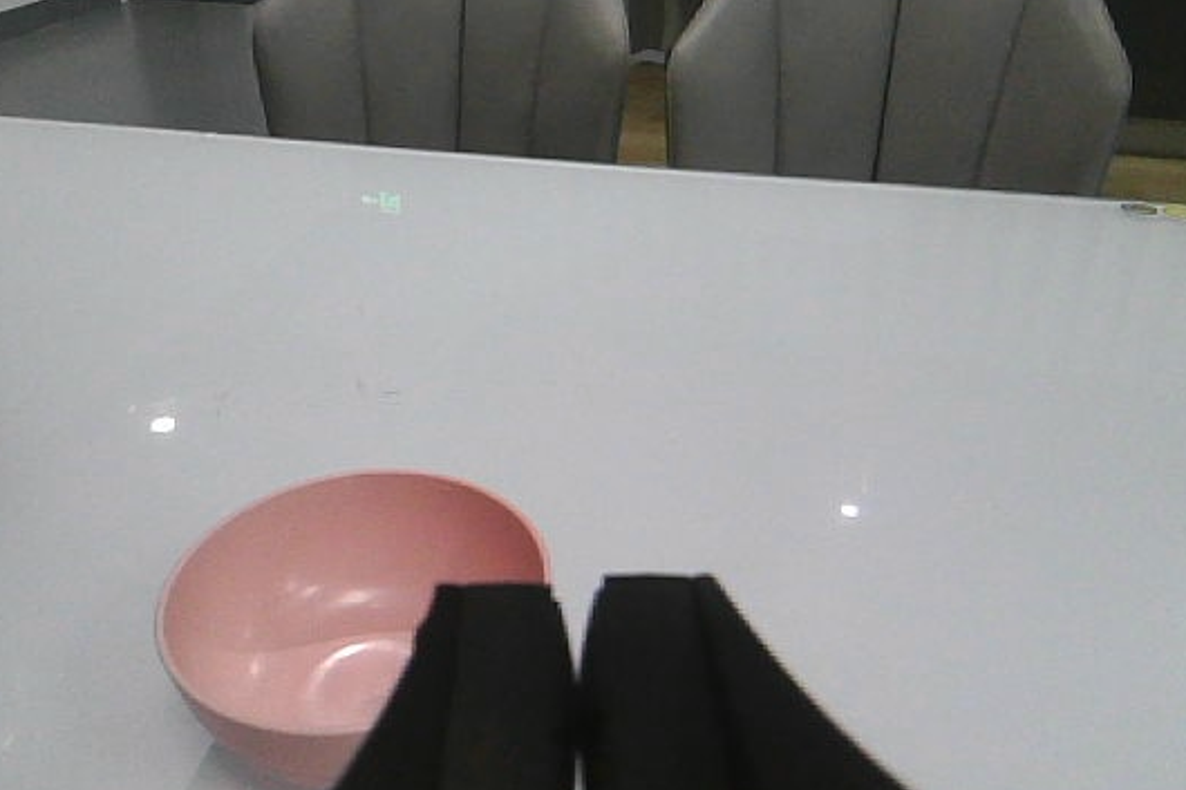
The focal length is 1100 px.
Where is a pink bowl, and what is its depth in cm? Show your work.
Position in the image: (285, 621)
Opposite edges: (202, 722), (458, 482)
Size in the image = √((458 − 202)² + (722 − 482)²) = 351 px
Physical size ≈ 13.1 cm
Depth = focal length × physical size ÷ size in the image = 1100 × 13.1 ÷ 351 = 41.1 cm
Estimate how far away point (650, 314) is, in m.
0.682
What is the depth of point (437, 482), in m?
0.436
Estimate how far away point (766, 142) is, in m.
1.255
